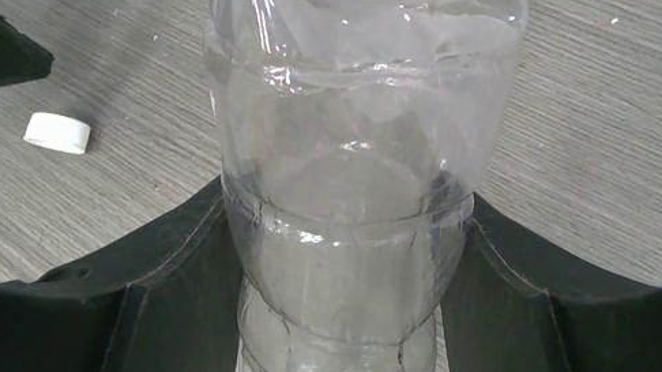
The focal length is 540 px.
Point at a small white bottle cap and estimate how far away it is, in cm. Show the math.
Pixel: (49, 131)
Edges: (27, 125), (88, 140)
Span in the image = sqrt((88 - 27)^2 + (140 - 125)^2) = 63 px
True span ≈ 3.3 cm
Depth = focal length * true span / span in the image = 540 * 3.3 / 63 = 28.3 cm
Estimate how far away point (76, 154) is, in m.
0.299
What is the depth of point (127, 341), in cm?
6.6
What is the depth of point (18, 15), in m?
0.334
